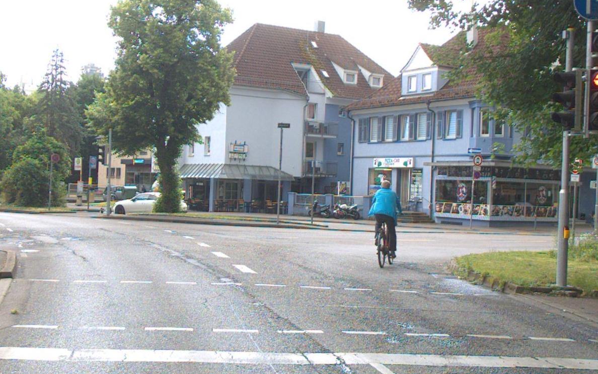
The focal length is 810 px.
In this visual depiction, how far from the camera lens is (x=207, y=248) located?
1985 cm

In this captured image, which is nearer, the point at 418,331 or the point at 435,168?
the point at 418,331

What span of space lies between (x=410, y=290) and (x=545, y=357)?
5154 mm

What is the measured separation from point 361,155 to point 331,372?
50724 millimetres

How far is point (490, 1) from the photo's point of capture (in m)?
18.6

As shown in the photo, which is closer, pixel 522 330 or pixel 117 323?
pixel 117 323

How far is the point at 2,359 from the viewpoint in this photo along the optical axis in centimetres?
670

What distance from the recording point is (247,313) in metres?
9.71

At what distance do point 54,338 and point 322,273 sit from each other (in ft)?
25.7

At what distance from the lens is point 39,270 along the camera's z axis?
13708 mm

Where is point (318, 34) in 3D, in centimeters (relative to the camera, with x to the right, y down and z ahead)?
(166, -1229, 6907)

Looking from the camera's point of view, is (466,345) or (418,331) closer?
(466,345)

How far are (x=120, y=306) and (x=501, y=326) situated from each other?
4.62m

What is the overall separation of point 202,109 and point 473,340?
3322cm

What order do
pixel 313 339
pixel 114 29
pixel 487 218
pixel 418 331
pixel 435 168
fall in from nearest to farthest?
pixel 313 339 → pixel 418 331 → pixel 114 29 → pixel 487 218 → pixel 435 168

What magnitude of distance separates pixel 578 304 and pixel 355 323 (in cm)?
422

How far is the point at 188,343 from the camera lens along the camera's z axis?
7800 millimetres

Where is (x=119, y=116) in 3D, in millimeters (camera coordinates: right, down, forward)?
(-8879, -3330, 39601)

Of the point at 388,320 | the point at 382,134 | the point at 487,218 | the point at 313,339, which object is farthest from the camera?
the point at 382,134

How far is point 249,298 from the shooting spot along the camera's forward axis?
11112 millimetres

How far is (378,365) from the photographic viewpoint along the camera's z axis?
720cm

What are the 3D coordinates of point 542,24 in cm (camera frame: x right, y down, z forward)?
(577, -366, 1974)

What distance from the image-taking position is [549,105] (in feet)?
59.2
